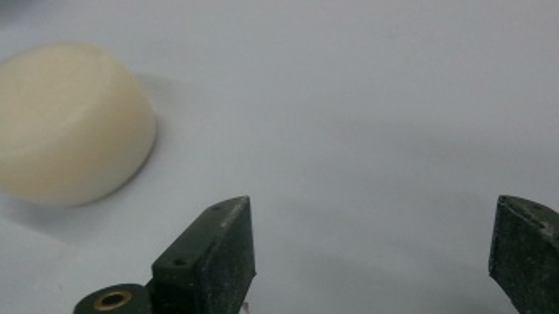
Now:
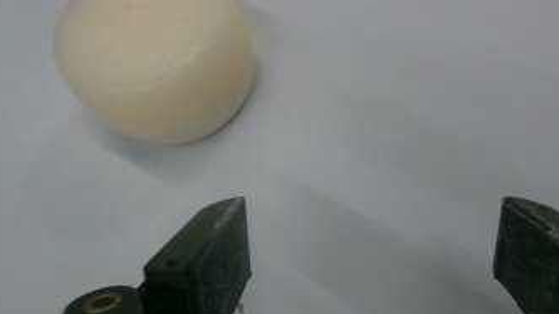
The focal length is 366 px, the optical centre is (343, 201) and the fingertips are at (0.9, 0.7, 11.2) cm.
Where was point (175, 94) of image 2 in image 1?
[64, 151]
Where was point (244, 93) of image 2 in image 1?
[144, 148]
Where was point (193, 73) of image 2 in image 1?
[82, 130]
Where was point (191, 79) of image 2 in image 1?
[80, 136]
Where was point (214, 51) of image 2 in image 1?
[102, 109]
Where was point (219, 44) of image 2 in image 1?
[107, 103]
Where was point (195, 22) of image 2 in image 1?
[83, 87]
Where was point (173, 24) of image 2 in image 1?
[62, 90]
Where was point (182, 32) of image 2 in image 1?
[69, 96]
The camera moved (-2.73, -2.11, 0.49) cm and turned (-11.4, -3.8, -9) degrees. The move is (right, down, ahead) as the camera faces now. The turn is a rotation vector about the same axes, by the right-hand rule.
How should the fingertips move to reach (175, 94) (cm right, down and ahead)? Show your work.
In image 1: (64, 151)
Lens distortion: small
Without the rotation = (64, 151) rotated by (11.4, 3.8, 9) degrees = (102, 35)
Parallax in x = 102 − 175 = -73 px
Pixels from centre = 102 − 343 = -241 px
Depth = (focal length × move right − pixels from centre × move ahead) ÷ parallax = (366 × (-2.73) − (-241) × 0.49) ÷ (-73) = (-999.18 − (-118.09)) ÷ (-73) = -881.09 ÷ (-73) = 12.1 cm
Right of the camera = (x − centre x) × depth ÷ focal length = (175 − 343) × 12.1 ÷ 366 = -5.6 cm
Down from the camera = (y − centre y) × depth ÷ focal length = (94 − 201) × 12.1 ÷ 366 = -3.5 cm
Offset = (right, down, depth) − fingertips = (-5.6, -3.5, 12.1) − (0.9, 0.7, 11.2) = (-6.5, -4.2, 0.9) cm
Between the fingers? no
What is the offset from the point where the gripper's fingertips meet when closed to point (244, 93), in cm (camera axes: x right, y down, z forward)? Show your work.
In image 1: (144, 148)
Lens distortion: small
Without the rotation = (144, 148) rotated by (11.4, 3.8, 9) degrees = (181, 44)
Parallax in x = 181 − 244 = -63 px
Pixels from centre = 181 − 343 = -162 px
Depth = (focal length × move right − pixels from centre × move ahead) ÷ parallax = (366 × (-2.73) − (-162) × 0.49) ÷ (-63) = (-999.18 − (-79.38)) ÷ (-63) = -919.8 ÷ (-63) = 14.6 cm
Right of the camera = (x − centre x) × depth ÷ focal length = (244 − 343) × 14.6 ÷ 366 = -3.9 cm
Down from the camera = (y − centre y) × depth ÷ focal length = (93 − 201) × 14.6 ÷ 366 = -4.3 cm
Offset = (right, down, depth) − fingertips = (-3.9, -4.3, 14.6) − (0.9, 0.7, 11.2) = (-4.8, -5.0, 3.4) cm
Between the fingers? no
